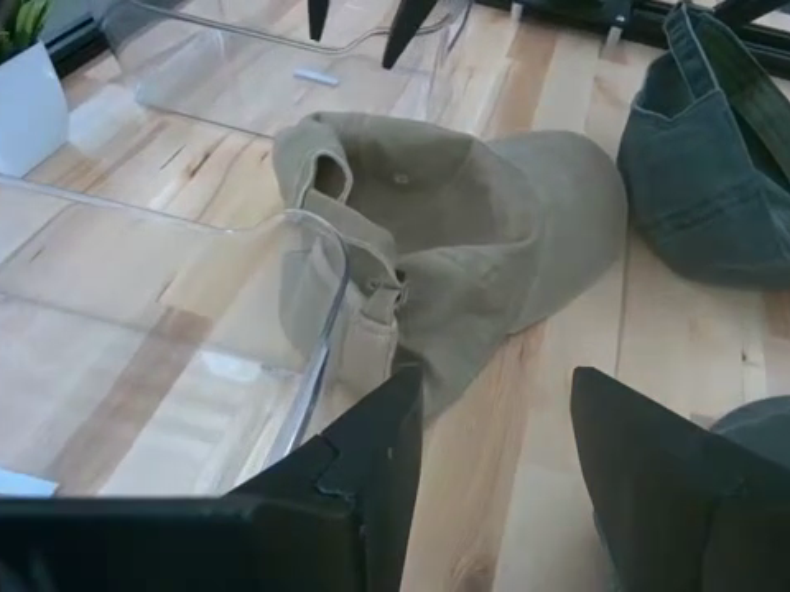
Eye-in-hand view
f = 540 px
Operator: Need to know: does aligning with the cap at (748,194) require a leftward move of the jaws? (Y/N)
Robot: N
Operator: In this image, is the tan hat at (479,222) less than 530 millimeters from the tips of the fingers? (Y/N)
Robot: Y
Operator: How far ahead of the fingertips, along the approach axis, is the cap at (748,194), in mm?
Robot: The cap at (748,194): 210 millimeters.
